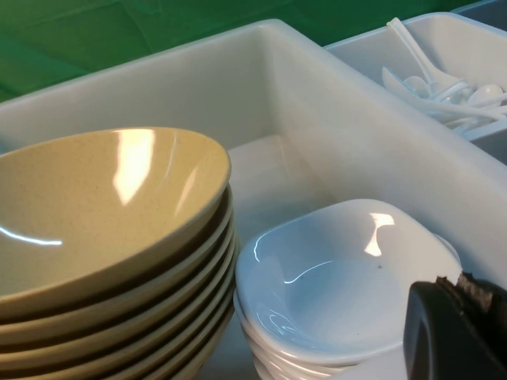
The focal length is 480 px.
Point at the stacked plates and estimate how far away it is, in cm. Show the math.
Position in the image: (334, 274)
Edge pixels: (240, 324), (454, 249)
Apparent size = √((454 − 240)² + (324 − 249)²) = 227 px
Physical size ≈ 13.6 cm
Distance = focal length × physical size / apparent size = 480 × 13.6 / 227 = 28.8 cm
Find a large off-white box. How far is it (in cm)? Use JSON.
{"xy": [403, 169], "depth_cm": 36.4}
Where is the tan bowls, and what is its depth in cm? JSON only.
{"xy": [70, 210], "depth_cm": 38.8}
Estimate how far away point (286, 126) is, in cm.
62.9
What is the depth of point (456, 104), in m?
0.548
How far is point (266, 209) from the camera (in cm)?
53.4
